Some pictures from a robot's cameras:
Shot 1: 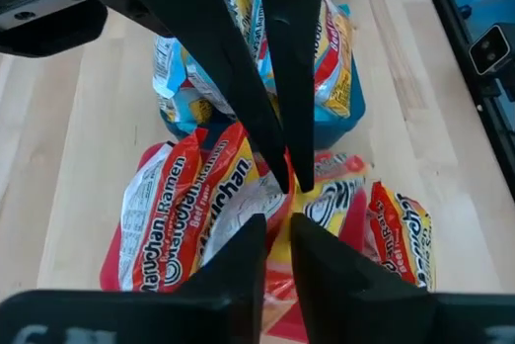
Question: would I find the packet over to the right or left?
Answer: right

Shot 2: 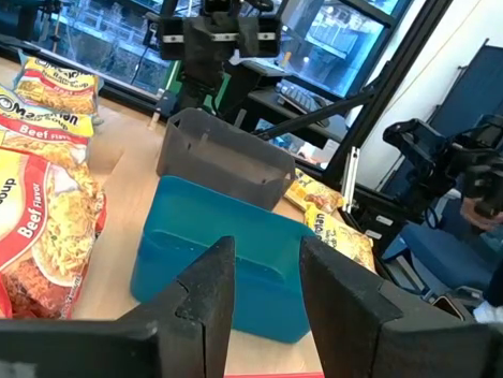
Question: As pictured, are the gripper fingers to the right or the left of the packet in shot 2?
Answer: right

